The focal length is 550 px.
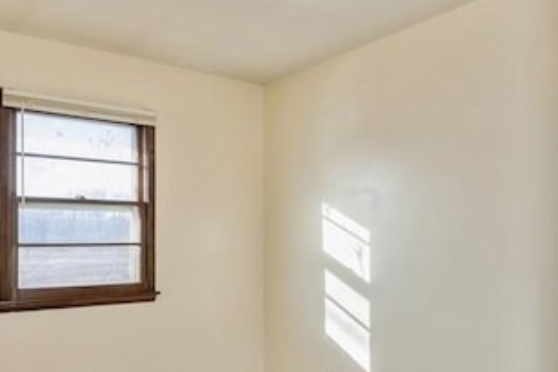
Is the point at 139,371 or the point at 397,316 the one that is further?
the point at 139,371

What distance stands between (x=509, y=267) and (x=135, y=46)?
98.0 inches

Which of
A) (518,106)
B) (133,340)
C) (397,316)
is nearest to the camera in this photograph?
(518,106)

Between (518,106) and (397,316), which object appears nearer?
(518,106)

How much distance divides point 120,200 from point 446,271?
2.08m

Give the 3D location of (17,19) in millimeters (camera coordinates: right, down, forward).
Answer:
(-1369, -858, 3073)

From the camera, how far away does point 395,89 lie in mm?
3112

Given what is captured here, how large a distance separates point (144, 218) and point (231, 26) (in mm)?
1357

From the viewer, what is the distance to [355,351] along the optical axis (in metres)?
3.23

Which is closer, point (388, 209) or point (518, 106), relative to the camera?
point (518, 106)

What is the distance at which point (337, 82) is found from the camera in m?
3.56

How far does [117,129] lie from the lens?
3626mm

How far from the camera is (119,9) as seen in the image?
2927 mm

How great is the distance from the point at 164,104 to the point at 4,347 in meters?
1.80

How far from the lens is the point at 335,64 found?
358 centimetres

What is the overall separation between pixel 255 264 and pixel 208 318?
548 mm

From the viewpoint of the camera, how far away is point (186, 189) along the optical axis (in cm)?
383

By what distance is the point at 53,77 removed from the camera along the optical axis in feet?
11.1

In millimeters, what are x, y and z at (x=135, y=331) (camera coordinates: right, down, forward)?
(-926, 953, 3509)

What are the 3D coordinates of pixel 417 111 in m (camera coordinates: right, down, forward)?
(0.74, -0.38, 2.96)

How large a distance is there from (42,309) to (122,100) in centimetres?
138

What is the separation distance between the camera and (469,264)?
260 centimetres

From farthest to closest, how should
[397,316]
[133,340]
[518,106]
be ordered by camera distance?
1. [133,340]
2. [397,316]
3. [518,106]
